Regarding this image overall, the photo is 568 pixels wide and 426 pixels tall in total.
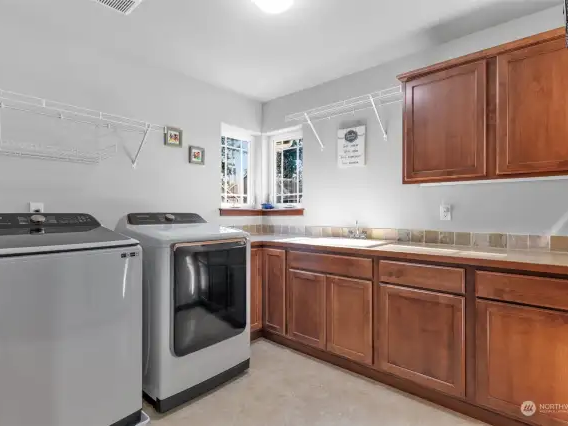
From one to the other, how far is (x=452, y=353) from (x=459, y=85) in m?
1.64

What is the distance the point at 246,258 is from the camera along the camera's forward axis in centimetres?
238

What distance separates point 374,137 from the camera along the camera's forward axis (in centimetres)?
283

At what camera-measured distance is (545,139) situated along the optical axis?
1798mm

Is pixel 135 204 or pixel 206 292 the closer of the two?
pixel 206 292

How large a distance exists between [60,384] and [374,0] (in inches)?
101

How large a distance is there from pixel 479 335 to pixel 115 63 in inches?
120

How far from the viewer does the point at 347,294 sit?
231cm

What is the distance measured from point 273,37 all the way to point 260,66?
0.48m

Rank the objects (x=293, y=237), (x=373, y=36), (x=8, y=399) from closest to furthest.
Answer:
(x=8, y=399)
(x=373, y=36)
(x=293, y=237)

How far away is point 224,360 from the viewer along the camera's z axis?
7.07ft

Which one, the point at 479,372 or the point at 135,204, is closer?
the point at 479,372

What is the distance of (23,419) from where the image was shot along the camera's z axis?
1291mm

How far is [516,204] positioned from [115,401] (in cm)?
266

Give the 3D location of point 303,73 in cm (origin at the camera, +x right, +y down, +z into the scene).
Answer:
(18, -127, 291)

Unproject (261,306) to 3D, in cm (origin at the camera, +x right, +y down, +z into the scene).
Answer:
(-20, 84, 288)

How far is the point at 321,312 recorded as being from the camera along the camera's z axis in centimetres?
247

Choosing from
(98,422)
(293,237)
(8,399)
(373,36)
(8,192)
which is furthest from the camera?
(293,237)

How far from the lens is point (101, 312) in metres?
1.54

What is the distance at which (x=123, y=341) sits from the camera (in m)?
1.63

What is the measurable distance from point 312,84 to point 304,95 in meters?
0.16

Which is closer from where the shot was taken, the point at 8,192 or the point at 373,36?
the point at 8,192

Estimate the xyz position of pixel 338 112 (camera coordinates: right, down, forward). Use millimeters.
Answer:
(520, -963, 3083)
